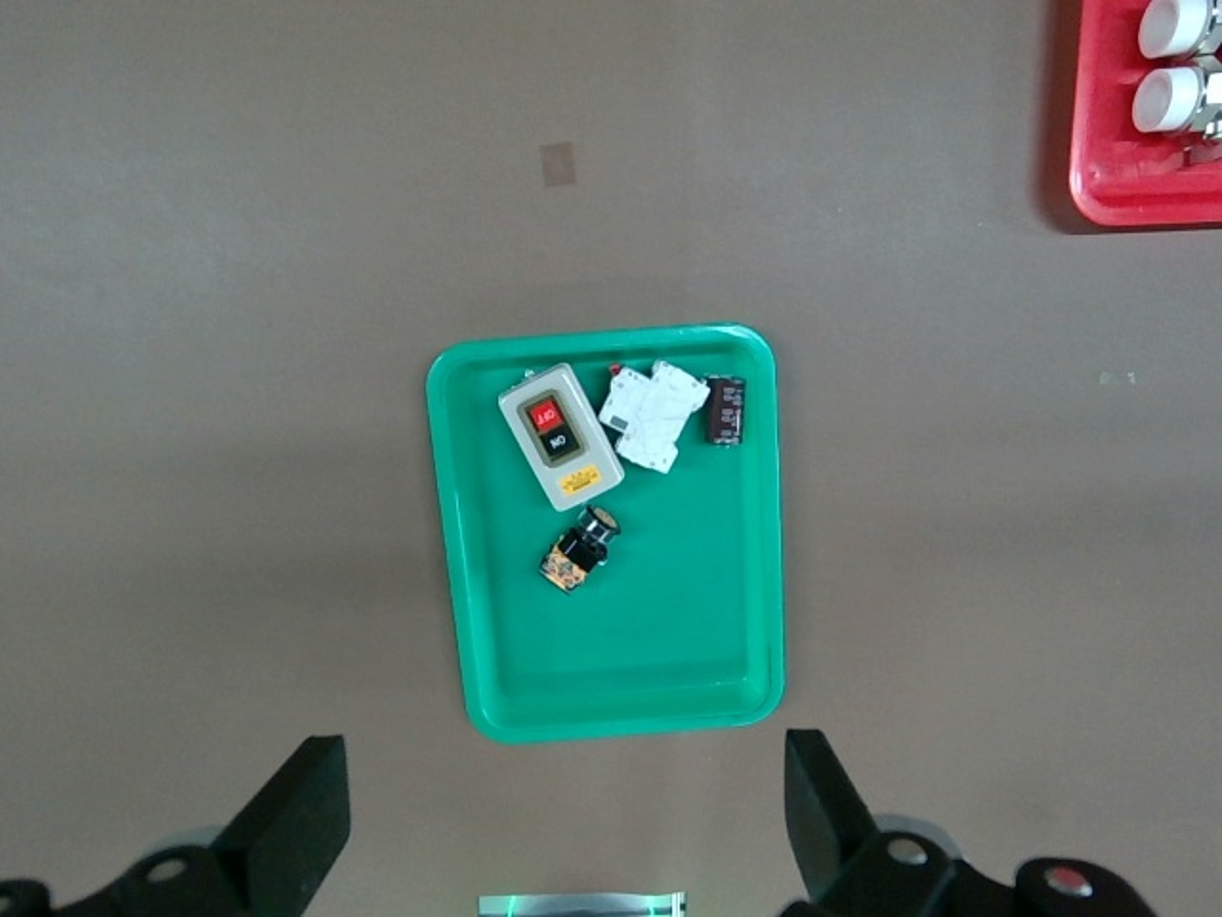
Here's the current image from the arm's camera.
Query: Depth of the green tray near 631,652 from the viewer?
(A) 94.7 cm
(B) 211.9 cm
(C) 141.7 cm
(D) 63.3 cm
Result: (D) 63.3 cm
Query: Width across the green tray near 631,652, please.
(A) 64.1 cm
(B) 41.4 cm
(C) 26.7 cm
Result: (C) 26.7 cm
